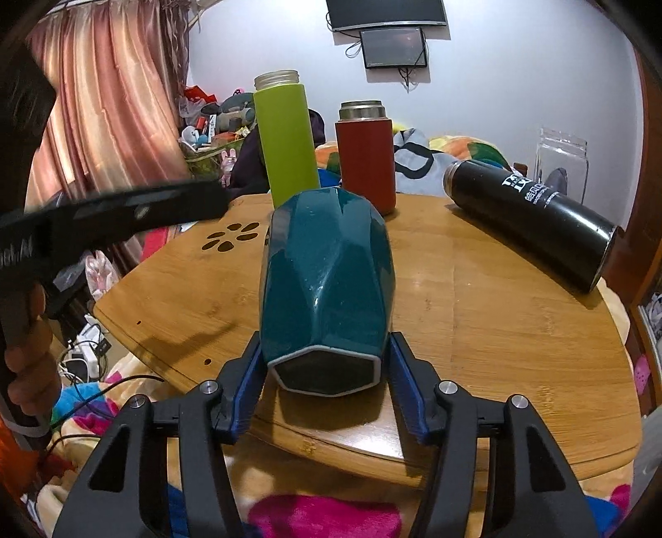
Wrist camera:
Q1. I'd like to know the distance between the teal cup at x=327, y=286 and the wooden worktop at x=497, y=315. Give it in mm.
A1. around 121 millimeters

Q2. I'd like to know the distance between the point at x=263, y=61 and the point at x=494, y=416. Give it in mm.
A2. around 2189 millimeters

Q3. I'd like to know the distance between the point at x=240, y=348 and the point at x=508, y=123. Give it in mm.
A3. around 1890 millimeters

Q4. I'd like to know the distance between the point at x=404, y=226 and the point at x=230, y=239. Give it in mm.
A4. around 195 millimeters

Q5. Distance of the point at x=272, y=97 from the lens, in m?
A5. around 0.227 meters

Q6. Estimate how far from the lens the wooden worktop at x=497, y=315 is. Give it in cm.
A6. around 13.7 centimeters

